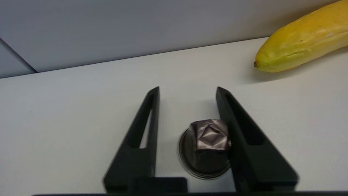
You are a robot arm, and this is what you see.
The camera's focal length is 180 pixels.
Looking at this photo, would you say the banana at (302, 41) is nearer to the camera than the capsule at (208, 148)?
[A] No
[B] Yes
[A]
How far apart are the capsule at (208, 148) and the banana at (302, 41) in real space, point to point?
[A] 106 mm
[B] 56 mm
[A]
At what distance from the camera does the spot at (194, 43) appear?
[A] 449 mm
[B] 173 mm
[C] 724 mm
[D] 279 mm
[B]
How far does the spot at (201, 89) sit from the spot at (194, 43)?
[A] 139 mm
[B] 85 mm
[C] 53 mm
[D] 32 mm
[C]
